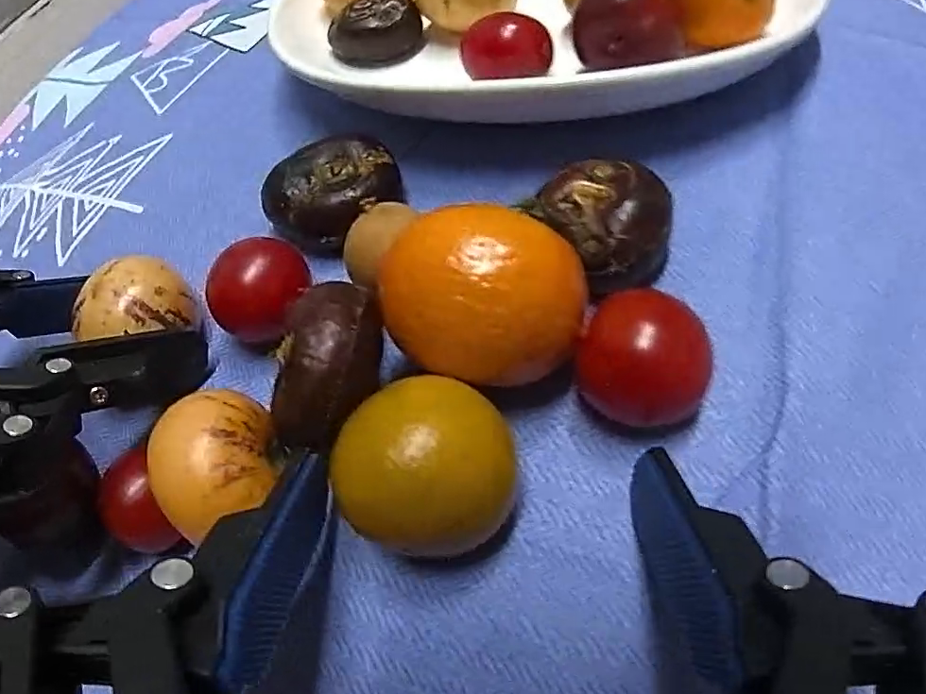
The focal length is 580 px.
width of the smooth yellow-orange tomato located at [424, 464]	3.6 centimeters.
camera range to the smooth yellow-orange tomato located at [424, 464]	10.1 centimeters.
